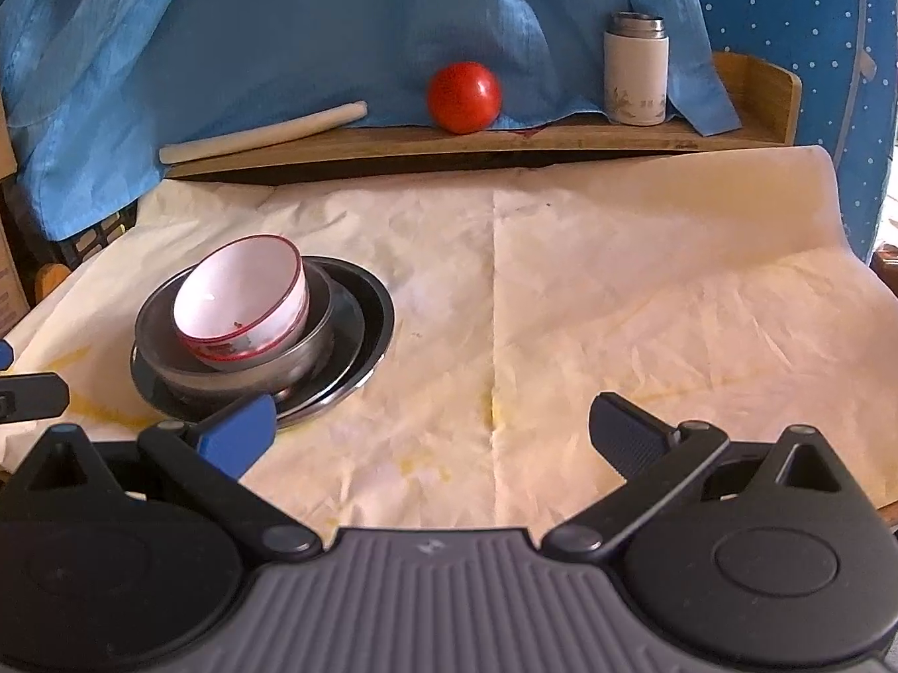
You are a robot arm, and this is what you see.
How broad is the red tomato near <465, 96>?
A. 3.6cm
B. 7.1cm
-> B. 7.1cm
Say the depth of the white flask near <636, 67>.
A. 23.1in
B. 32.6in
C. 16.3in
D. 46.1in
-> C. 16.3in
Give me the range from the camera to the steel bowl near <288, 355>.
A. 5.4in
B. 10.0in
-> B. 10.0in
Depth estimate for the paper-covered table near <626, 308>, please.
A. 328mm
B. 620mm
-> A. 328mm
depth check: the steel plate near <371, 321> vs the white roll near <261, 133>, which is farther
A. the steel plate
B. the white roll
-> B. the white roll
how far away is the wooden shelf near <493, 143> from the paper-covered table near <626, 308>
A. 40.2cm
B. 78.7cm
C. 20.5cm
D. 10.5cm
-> C. 20.5cm
